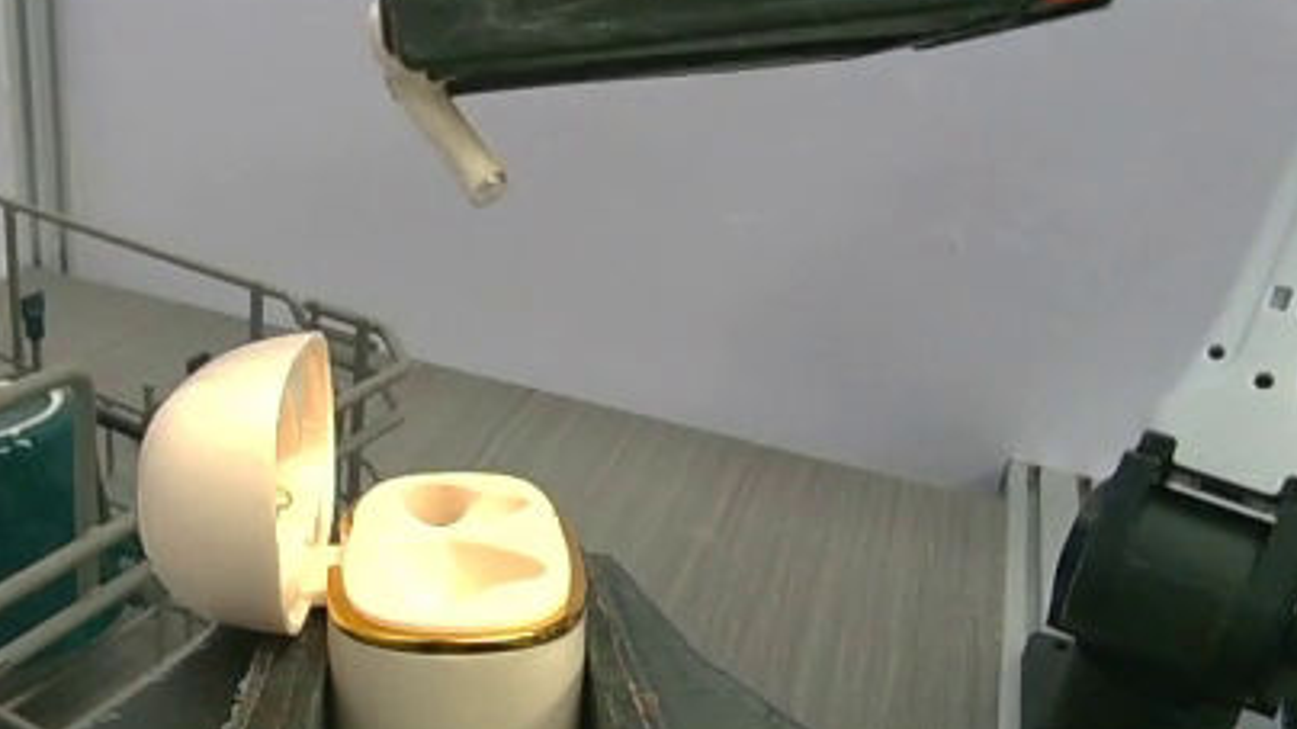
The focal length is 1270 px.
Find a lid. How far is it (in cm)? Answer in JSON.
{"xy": [235, 454], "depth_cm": 9.9}
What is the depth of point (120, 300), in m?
0.91
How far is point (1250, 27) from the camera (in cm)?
64.2
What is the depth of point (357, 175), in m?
0.86
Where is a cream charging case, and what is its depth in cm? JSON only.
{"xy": [451, 589], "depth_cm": 10.6}
